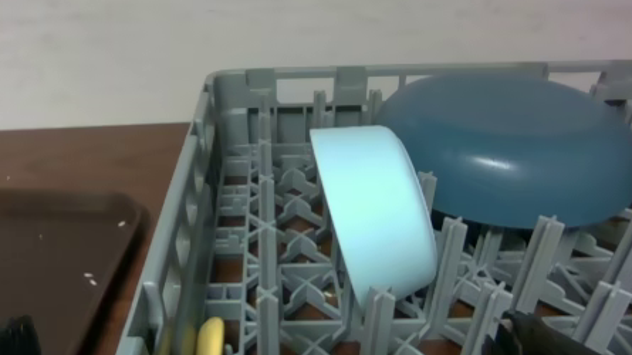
In terms of depth, which comes first from the camera: point (x=199, y=2) or point (x=422, y=162)?
A) point (x=199, y=2) B) point (x=422, y=162)
B) point (x=422, y=162)
From where the camera stands, is point (x=625, y=348) or point (x=487, y=14) closer?
A) point (x=625, y=348) B) point (x=487, y=14)
A) point (x=625, y=348)
Between point (x=267, y=9) and point (x=493, y=206), which is further from where the shot was taken?
A) point (x=493, y=206) B) point (x=267, y=9)
B) point (x=267, y=9)
How far back from the lens is point (x=458, y=294)?
A) 18.5 centimeters B) 32.7 centimeters
B) 32.7 centimeters
